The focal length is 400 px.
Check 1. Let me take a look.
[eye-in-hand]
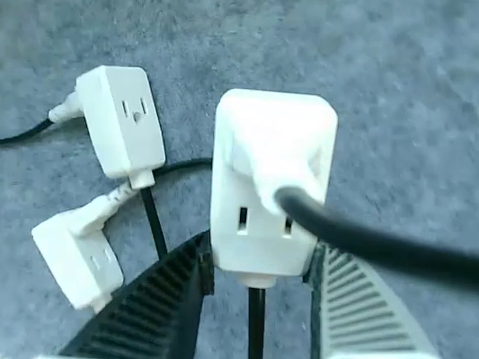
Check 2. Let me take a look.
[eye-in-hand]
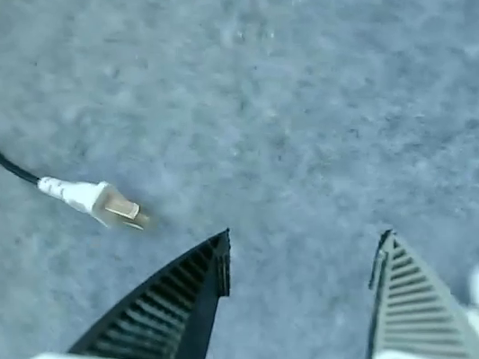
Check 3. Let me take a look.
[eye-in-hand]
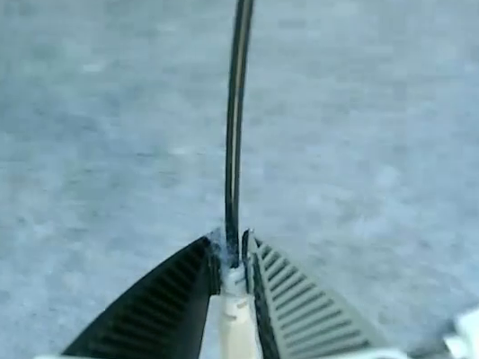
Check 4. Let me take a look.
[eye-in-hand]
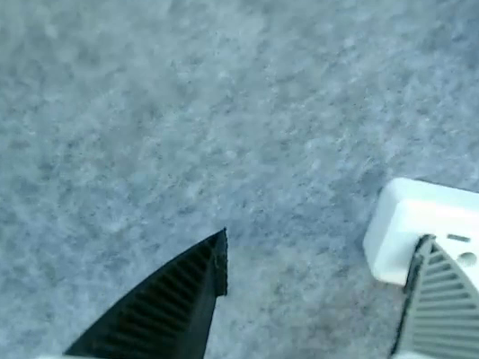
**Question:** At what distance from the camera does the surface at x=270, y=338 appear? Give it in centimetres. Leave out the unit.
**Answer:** 15.6

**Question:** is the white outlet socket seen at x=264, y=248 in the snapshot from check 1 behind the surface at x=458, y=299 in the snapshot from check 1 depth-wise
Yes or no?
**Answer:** No.

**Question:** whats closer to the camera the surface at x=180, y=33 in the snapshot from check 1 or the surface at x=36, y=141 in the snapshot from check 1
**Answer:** surface at x=180, y=33 in the snapshot from check 1

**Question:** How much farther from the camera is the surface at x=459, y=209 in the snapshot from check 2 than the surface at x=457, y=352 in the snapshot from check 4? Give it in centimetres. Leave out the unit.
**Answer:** 6.3

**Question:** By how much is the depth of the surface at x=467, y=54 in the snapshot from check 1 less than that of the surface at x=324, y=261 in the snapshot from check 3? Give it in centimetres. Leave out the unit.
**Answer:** 3.1

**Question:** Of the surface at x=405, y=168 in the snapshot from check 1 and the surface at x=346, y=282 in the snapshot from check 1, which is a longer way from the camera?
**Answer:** surface at x=405, y=168 in the snapshot from check 1

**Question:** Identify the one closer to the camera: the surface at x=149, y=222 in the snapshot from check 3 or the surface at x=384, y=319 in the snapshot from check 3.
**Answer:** surface at x=149, y=222 in the snapshot from check 3

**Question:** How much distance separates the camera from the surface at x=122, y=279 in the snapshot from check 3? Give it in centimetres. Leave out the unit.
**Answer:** 18.9

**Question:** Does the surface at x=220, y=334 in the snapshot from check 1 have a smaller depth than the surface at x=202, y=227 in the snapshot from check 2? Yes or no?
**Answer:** No.

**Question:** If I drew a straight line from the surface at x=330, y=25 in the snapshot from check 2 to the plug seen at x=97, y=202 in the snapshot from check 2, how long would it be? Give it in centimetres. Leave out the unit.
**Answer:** 10.9

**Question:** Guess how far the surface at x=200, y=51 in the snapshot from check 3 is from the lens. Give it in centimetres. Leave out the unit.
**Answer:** 13.7

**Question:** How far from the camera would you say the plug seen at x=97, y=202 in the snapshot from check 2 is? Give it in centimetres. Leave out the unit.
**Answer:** 16.1

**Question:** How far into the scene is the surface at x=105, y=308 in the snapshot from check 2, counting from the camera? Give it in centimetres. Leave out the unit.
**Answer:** 20.1

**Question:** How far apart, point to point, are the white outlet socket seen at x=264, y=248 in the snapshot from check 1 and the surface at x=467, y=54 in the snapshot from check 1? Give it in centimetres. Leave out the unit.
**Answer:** 11.2

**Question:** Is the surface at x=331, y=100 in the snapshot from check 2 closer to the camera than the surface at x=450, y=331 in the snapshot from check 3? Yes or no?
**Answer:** Yes.

